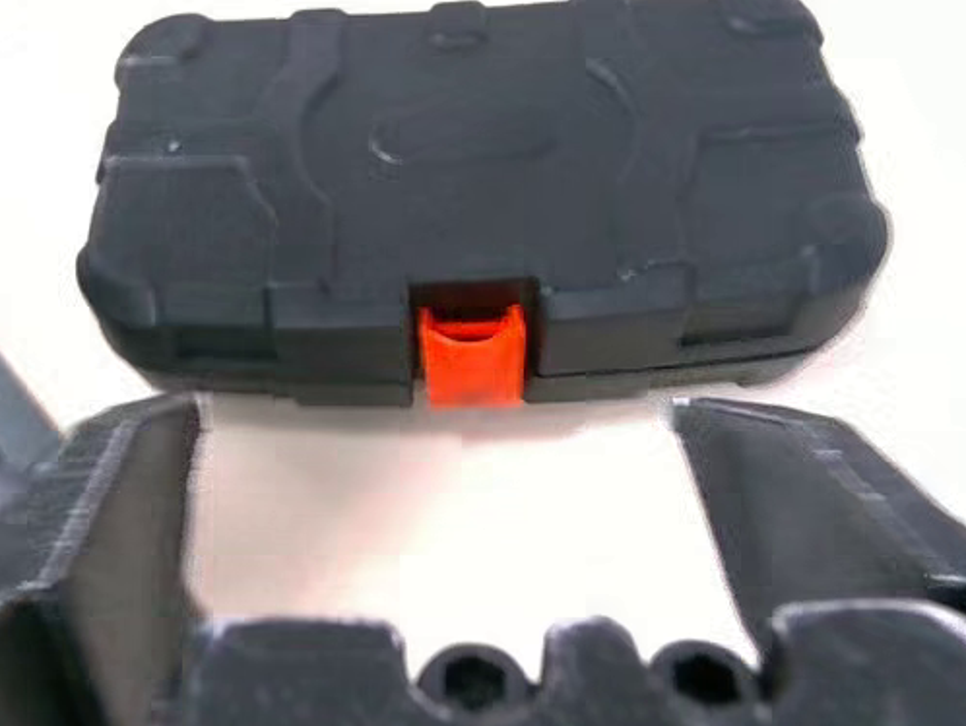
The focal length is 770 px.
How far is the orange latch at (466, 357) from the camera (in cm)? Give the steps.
Physical size ≈ 2.7 cm
Opposite edges: (424, 359), (525, 355)
Size in pixels = √((525 - 424)² + (359 - 355)²) = 101 px
Depth = focal length × physical size / size in pixels = 770 × 2.7 / 101 = 20.6 cm
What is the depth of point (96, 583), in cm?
6.4
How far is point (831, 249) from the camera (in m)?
0.20
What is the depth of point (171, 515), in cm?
8.6
